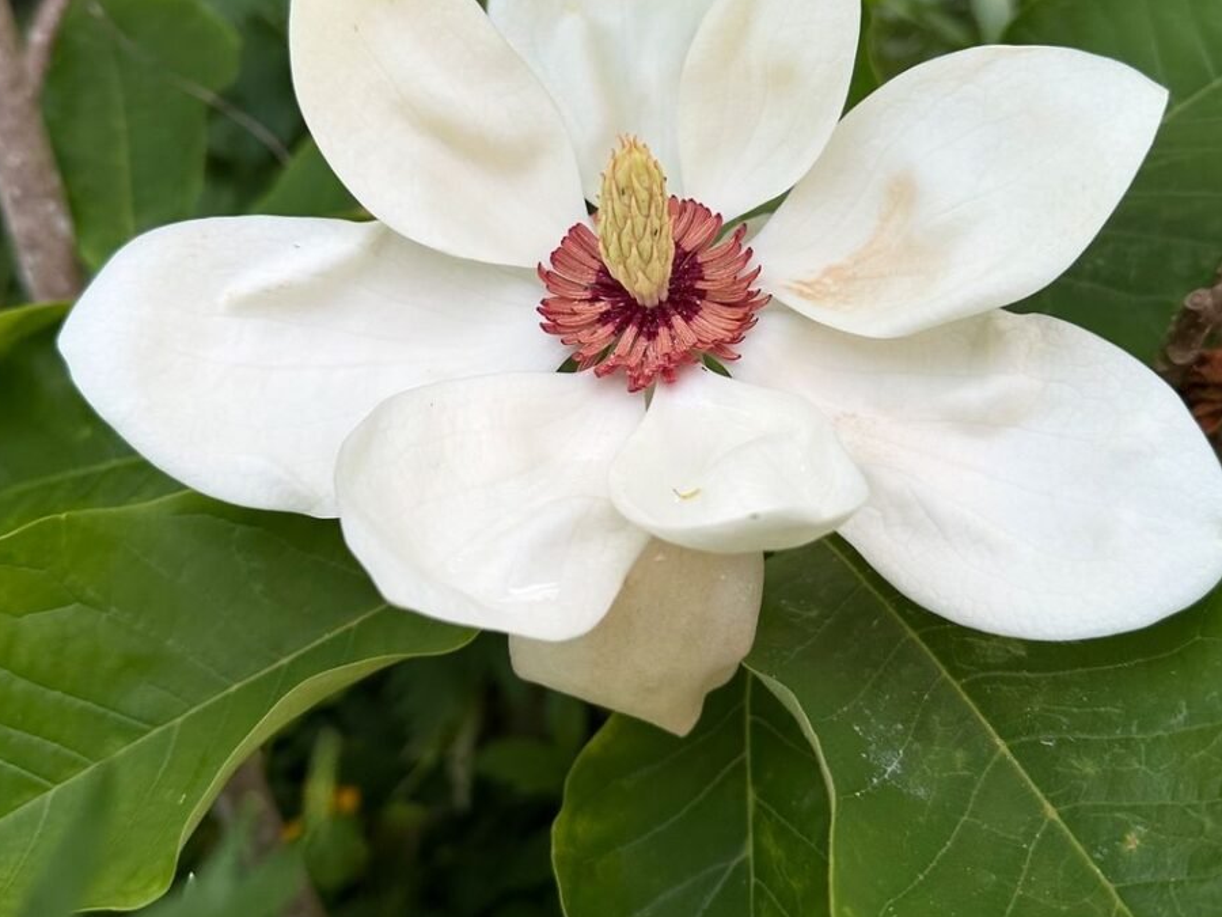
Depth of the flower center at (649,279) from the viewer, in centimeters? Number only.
31.1
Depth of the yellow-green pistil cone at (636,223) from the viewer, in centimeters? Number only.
30.7
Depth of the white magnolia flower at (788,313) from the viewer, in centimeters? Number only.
31.0
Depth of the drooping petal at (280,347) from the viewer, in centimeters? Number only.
29.3
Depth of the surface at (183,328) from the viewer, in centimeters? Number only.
28.8
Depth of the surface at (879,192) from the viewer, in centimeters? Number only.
29.8
